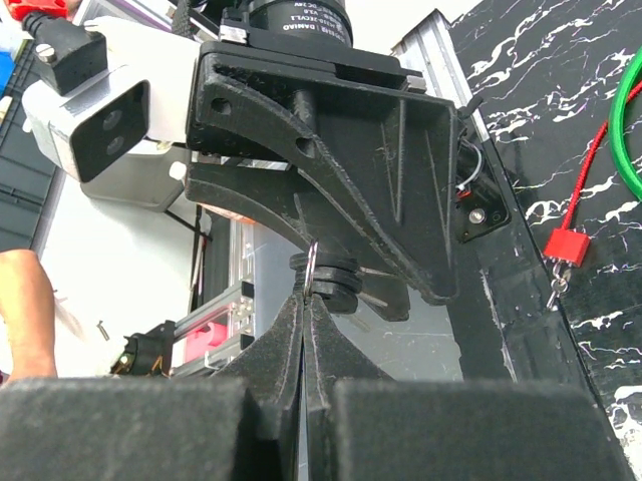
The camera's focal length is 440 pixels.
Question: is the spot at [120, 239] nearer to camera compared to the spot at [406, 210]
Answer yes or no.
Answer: No

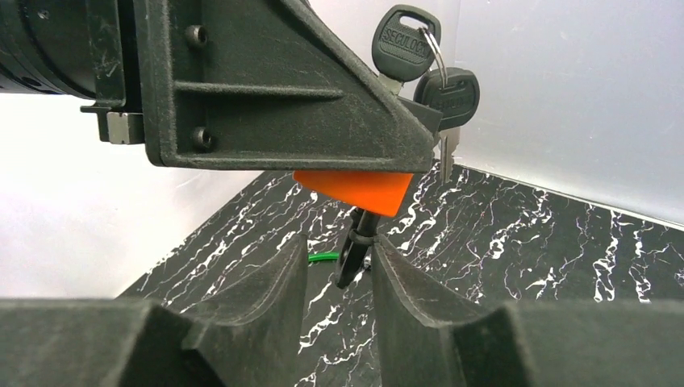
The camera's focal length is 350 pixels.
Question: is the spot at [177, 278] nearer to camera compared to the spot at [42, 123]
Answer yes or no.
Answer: No

